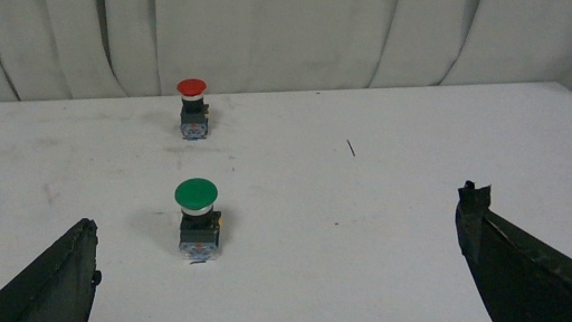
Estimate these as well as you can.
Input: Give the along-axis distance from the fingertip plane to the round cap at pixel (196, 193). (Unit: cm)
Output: 23.6 cm.
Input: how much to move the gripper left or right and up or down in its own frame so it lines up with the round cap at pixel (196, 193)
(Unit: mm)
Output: Left by 35 mm / down by 187 mm.
